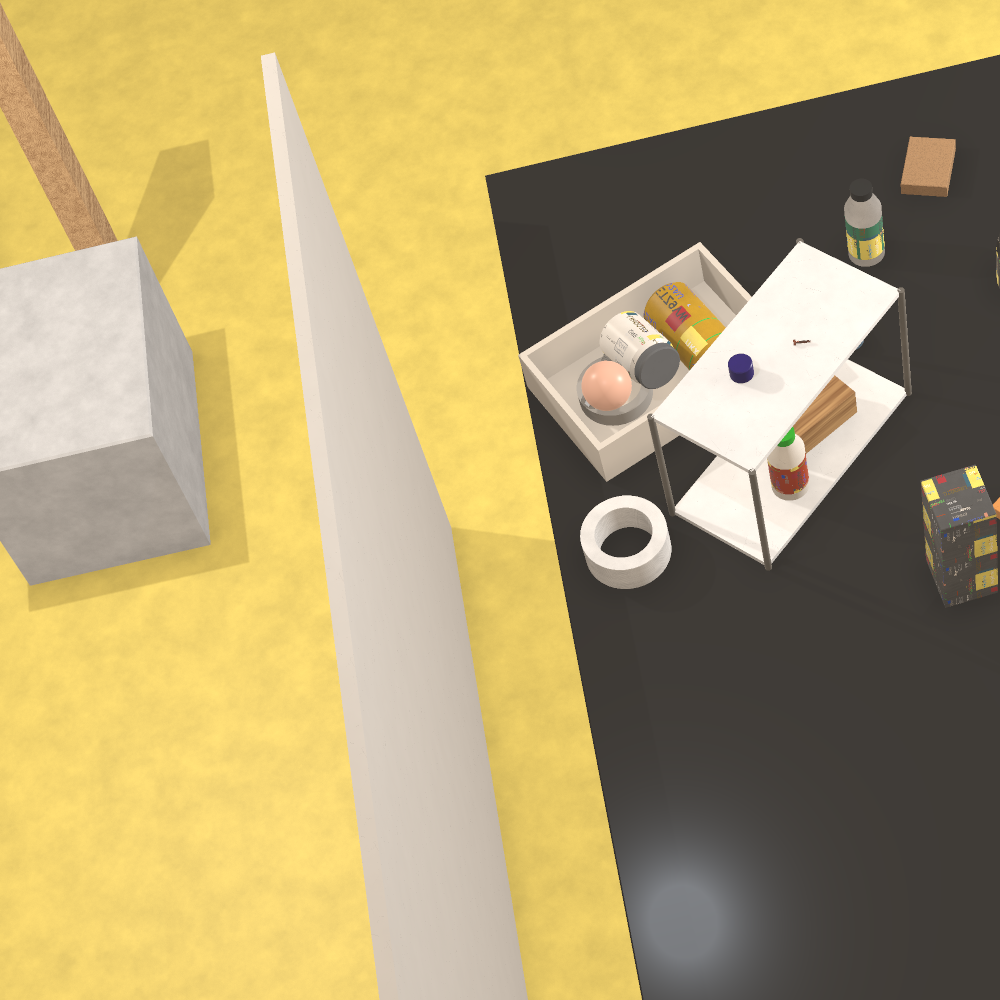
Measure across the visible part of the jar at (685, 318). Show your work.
Physical span ≈ 6.9 cm
Opposite edges: (665, 337), (703, 303)
Apparent span = √((703 - 665)² + (337 - 303)²) = 51 px
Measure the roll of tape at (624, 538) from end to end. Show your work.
Physical span ≈ 12.4 cm
Opposite edges: (614, 497), (637, 587)
Apparent span = √((637 - 614)² + (587 - 497)²) = 93 px
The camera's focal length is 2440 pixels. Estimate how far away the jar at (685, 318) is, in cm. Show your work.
Distance from the camera = focal length × physical span / apparent span = 2440 × 6.9 / 51 = 330.1 cm
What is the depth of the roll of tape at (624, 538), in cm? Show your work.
Distance from the camera = focal length × physical span / apparent span = 2440 × 12.4 / 93 = 325.3 cm
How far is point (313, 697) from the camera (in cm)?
421.9
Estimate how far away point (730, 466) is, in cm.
322.9
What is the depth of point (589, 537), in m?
3.161
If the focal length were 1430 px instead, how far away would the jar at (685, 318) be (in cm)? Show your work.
Distance from the camera = focal length × physical span / apparent span = 1430 × 6.9 / 51 = 193.5 cm
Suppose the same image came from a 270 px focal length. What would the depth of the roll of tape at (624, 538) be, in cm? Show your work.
Distance from the camera = focal length × physical span / apparent span = 270 × 12.4 / 93 = 36.0 cm
